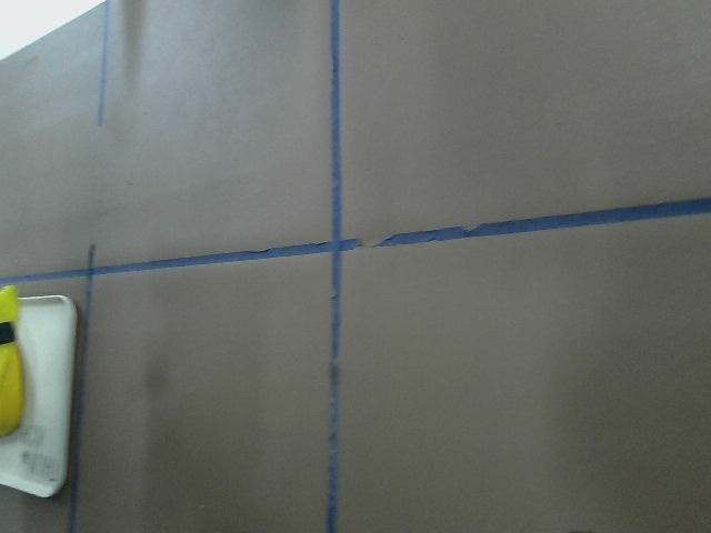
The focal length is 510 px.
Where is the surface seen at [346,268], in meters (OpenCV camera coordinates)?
(-0.010, 0.003, 0.480)

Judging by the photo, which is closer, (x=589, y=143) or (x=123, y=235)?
(x=589, y=143)

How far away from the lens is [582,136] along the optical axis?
38.2 centimetres

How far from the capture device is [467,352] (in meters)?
0.412

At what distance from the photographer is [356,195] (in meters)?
0.482

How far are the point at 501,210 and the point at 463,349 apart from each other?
0.115 m

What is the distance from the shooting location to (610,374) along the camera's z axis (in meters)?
0.357

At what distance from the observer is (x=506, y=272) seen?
402 mm

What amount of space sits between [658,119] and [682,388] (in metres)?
0.183

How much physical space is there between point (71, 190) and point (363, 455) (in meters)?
0.580

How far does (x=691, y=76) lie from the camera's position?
1.143 ft

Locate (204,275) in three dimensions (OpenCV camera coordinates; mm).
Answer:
(-171, 13, 578)

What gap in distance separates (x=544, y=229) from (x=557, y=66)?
0.128 m

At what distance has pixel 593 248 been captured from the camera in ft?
1.215

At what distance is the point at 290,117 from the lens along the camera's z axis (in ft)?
1.757

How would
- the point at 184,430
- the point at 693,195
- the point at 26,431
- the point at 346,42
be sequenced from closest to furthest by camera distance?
1. the point at 693,195
2. the point at 346,42
3. the point at 184,430
4. the point at 26,431

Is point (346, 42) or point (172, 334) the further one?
point (172, 334)

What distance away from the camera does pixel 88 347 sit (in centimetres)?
68.0

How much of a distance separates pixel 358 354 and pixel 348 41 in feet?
0.999

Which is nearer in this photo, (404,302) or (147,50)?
(404,302)

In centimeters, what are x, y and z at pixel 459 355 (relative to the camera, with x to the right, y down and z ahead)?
(8.3, 7.4, 41.5)

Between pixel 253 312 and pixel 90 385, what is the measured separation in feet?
0.966

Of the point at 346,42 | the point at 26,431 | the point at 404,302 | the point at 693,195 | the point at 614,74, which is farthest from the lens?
the point at 26,431
